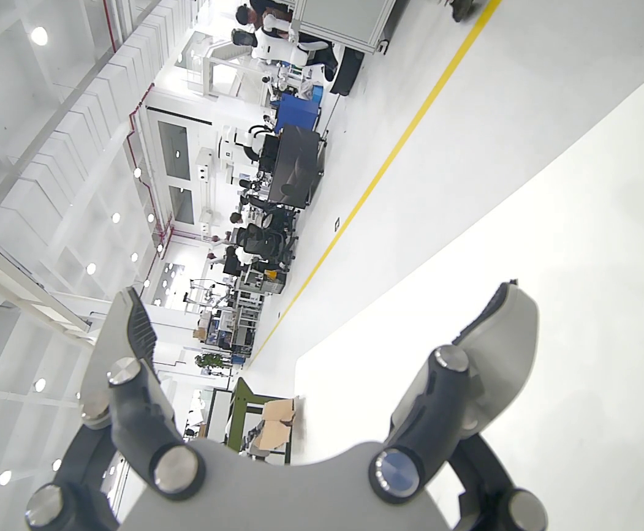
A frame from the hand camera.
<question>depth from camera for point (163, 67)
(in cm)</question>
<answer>546.0 cm.</answer>
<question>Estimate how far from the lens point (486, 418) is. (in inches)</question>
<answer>3.1 in.</answer>
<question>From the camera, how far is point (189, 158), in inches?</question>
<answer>241.6 in.</answer>
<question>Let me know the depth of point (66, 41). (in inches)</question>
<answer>149.3 in.</answer>
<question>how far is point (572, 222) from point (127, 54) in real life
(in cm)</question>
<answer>650.1 cm.</answer>
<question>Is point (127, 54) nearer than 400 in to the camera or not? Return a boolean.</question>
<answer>True</answer>
